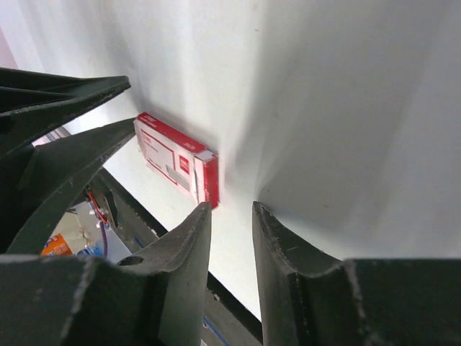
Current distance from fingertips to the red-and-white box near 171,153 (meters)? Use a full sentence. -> The red-and-white box near 171,153 sits 0.055 m from the gripper's fingertips.
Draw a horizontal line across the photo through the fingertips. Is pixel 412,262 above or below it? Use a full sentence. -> In the photo, pixel 412,262 is below the fingertips.
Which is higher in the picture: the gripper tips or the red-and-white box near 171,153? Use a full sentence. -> In the picture, the red-and-white box near 171,153 appears higher than the gripper tips.
